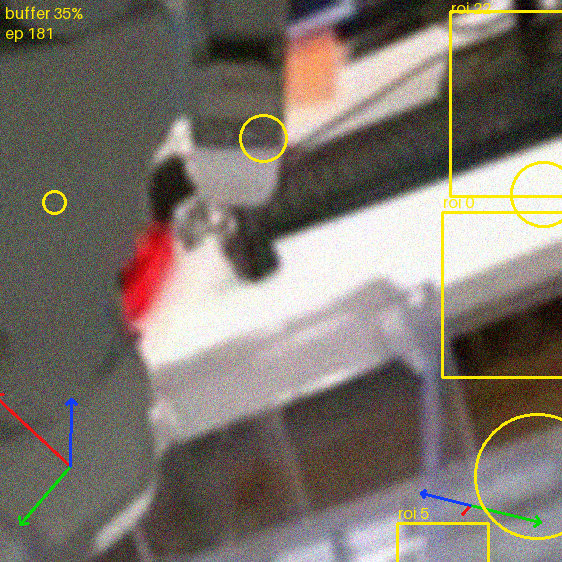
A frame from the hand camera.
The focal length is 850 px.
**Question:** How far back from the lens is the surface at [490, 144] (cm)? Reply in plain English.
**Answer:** Seen from the camera, the surface at [490, 144] lies at a depth of 69.0 centimeters.

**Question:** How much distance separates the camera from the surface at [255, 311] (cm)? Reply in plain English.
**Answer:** The camera sees the surface at [255, 311] at a depth of 65.6 centimeters.

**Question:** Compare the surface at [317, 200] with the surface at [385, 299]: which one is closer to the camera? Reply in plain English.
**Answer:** Of the surface at [317, 200] and the surface at [385, 299], the shallower in depth is the surface at [385, 299].

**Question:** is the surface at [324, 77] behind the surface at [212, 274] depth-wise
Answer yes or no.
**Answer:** yes

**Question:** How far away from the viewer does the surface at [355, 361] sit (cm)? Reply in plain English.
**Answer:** From the look of it, the surface at [355, 361] is 24.1 centimeters from the camera.

